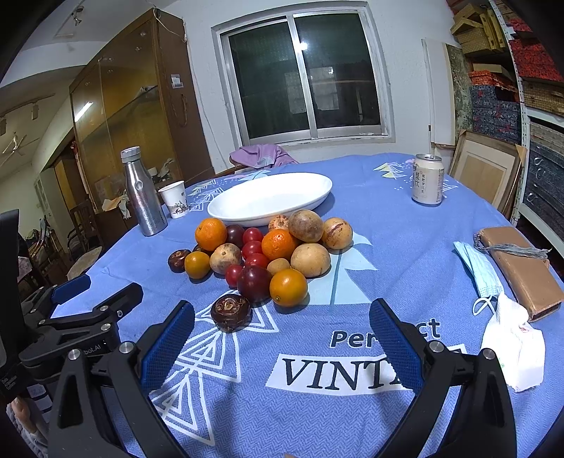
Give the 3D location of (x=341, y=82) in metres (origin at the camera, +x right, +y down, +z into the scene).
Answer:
(0.413, -1.137, 1.218)

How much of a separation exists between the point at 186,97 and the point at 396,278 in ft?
5.365

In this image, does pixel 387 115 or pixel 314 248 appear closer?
pixel 314 248

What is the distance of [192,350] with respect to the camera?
180 millimetres

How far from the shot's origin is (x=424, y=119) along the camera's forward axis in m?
1.107

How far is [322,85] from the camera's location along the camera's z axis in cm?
125.7

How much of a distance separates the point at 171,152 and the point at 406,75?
5.387 feet

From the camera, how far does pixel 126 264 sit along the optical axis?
35.3 cm

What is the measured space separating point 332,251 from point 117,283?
0.368 metres

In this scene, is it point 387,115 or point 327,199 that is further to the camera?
point 387,115

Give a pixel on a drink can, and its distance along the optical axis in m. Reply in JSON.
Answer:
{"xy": [427, 180], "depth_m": 0.316}

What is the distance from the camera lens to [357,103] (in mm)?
1287

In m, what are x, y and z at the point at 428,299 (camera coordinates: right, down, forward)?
(0.144, 0.059, 0.176)

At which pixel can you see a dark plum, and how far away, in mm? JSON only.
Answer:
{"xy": [254, 279], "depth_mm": 217}

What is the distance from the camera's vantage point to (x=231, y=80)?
1305 millimetres

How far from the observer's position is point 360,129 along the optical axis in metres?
1.378

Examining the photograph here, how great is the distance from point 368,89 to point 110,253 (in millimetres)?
1721

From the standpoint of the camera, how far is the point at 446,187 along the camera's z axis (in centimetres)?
37.1

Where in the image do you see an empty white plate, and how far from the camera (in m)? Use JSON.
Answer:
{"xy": [271, 201], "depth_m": 0.461}

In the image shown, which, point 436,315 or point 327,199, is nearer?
point 436,315

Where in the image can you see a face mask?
(477, 268)
